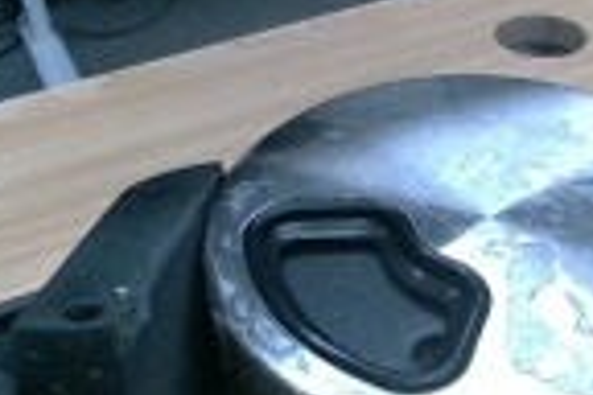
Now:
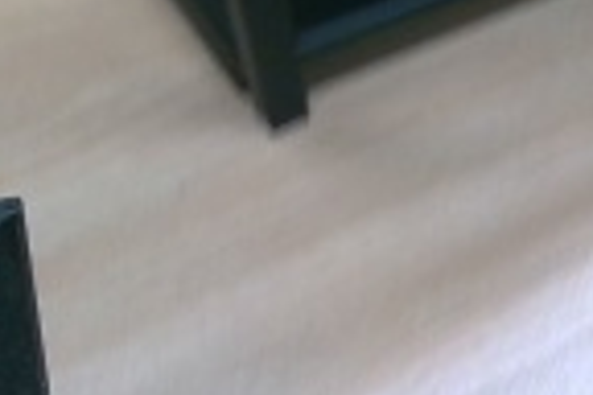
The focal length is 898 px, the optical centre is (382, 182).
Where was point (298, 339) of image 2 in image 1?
out of view
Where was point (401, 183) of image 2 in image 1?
out of view
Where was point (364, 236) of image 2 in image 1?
out of view
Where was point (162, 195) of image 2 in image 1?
out of view
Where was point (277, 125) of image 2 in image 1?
out of view
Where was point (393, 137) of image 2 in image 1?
out of view
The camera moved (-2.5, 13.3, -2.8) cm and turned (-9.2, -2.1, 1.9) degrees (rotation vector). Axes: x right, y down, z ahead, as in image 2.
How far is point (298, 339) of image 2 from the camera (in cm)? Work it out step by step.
In image 1: out of view, so can't triangulate
Estimated depth ≈ 10.1 cm
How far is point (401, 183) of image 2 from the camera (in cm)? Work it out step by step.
In image 1: out of view, so can't triangulate
Estimated depth ≈ 11.9 cm
